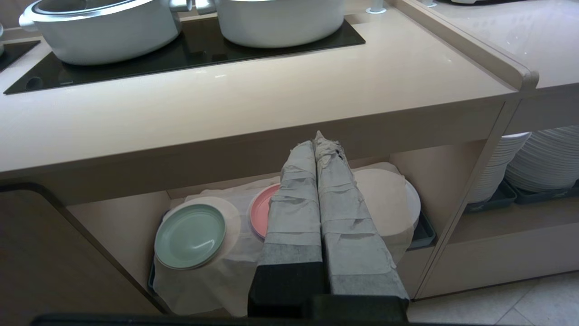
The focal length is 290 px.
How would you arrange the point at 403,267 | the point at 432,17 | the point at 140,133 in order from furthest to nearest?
the point at 403,267, the point at 432,17, the point at 140,133

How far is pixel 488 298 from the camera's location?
3.495ft

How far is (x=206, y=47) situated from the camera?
0.70m

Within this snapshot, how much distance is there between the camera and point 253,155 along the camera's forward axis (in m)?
0.46

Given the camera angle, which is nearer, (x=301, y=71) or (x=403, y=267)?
(x=301, y=71)

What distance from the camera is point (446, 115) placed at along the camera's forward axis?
47.0cm

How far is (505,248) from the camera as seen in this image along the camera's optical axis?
87.9cm

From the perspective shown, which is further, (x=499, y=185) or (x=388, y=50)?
(x=499, y=185)

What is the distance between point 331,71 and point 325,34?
16.1 centimetres

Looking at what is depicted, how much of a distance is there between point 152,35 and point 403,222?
78.3 centimetres

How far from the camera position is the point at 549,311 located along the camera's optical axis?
40.03 inches

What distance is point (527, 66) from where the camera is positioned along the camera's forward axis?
465 mm

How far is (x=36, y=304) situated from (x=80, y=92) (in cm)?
50.5

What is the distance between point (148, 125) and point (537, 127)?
0.69 metres

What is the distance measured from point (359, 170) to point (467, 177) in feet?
1.13

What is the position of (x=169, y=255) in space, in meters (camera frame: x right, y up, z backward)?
(-0.317, -0.238, -0.751)

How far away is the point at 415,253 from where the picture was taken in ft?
2.65

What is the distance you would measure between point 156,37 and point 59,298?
25.57 inches

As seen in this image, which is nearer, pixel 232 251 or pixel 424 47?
pixel 424 47

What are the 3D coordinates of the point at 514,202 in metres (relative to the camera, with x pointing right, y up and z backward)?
(0.696, -0.120, -0.887)

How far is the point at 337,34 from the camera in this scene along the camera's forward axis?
0.69 metres

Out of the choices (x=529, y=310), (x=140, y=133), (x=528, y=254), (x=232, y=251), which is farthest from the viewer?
(x=529, y=310)

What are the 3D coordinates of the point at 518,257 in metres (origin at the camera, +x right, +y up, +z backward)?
(0.756, -0.311, -0.946)
